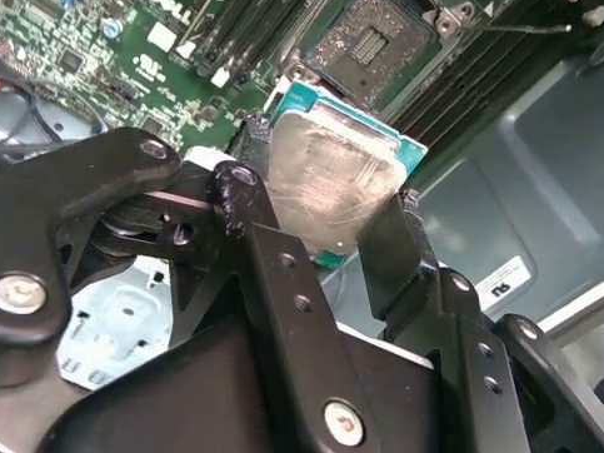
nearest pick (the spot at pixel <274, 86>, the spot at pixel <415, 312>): spot at pixel <415, 312>
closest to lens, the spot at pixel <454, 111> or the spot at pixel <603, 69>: spot at pixel <603, 69>
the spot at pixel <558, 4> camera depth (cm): 26
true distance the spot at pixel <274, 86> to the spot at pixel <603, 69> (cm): 18
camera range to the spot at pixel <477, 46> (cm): 28
